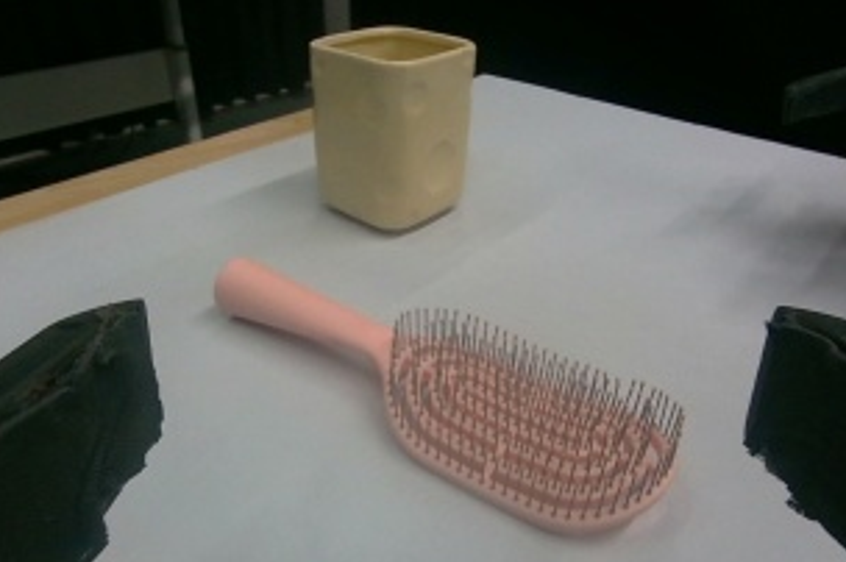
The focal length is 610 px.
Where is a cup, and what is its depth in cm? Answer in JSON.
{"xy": [390, 123], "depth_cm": 34.9}
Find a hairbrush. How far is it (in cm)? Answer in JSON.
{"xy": [502, 402], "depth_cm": 26.0}
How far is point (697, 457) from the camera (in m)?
0.250
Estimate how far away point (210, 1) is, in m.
2.001
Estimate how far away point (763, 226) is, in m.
0.419
